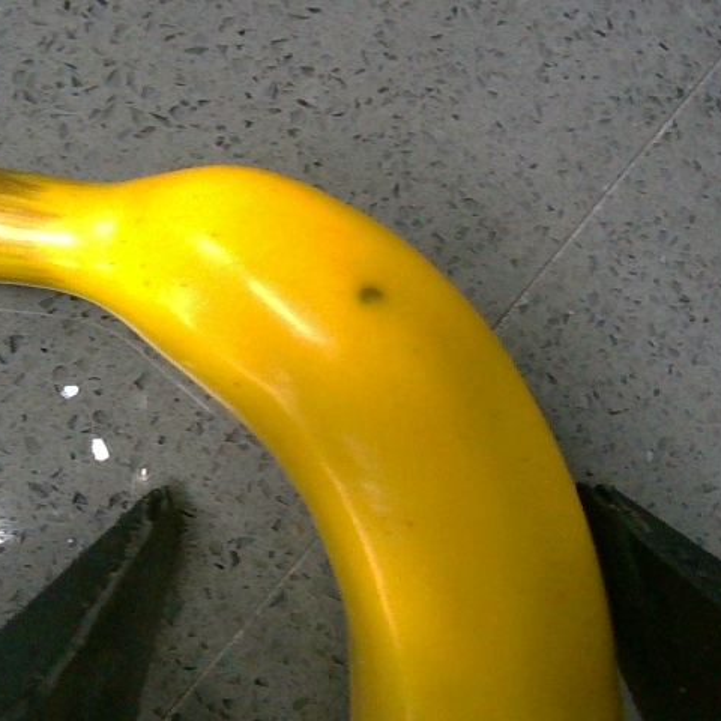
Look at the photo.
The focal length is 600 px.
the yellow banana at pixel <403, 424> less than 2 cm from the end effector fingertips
Nope.
